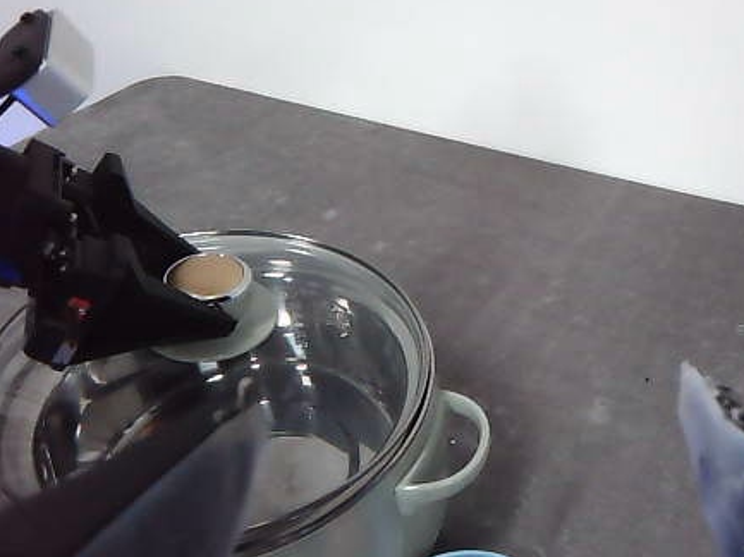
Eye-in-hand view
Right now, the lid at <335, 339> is 392mm from the gripper tips.
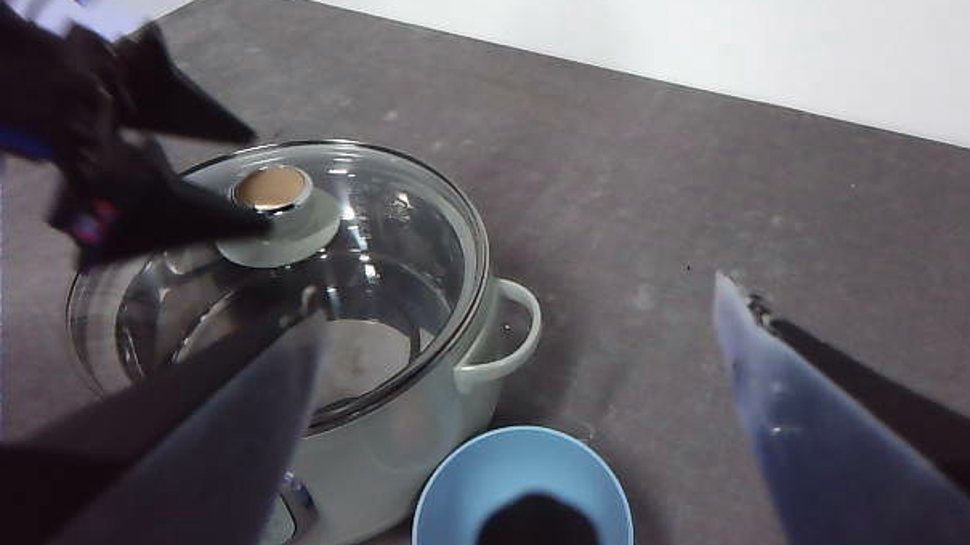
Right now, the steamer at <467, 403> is 307mm from the gripper tips.
